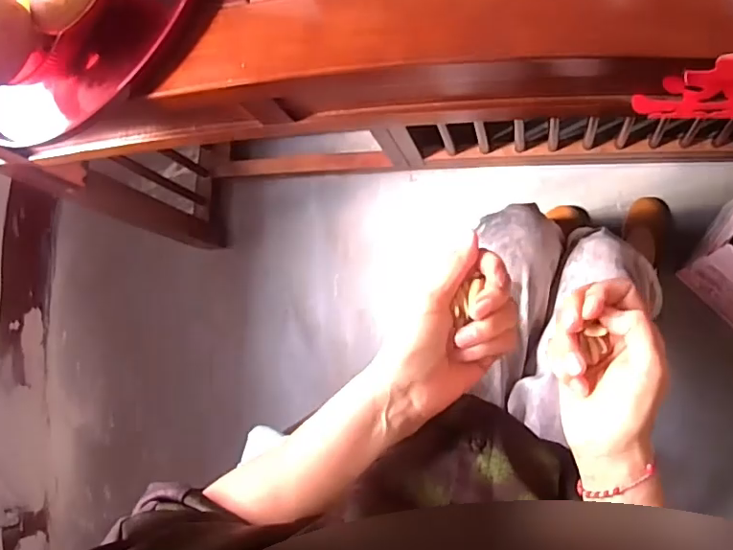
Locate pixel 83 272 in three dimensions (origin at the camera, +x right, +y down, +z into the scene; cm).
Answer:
(-68.3, 0.0, 130.3)

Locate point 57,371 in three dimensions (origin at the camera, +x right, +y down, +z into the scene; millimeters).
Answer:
(-752, 240, 1277)

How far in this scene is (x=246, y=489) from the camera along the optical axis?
16.01 inches

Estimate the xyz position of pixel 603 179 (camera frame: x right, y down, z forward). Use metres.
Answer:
(0.440, -0.176, 1.026)

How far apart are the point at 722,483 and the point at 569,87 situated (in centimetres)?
81.0

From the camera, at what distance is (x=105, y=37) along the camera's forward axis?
1.700 feet

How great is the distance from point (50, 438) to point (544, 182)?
1259 mm

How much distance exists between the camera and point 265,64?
0.441 meters

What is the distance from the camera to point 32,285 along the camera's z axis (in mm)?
1280

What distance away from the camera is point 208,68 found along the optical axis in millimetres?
452

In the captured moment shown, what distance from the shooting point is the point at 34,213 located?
1.274 metres

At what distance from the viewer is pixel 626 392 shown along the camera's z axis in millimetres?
343

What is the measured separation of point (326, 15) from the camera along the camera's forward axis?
43.7cm

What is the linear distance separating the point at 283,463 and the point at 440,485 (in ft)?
0.371

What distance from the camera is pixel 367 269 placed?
1.133m
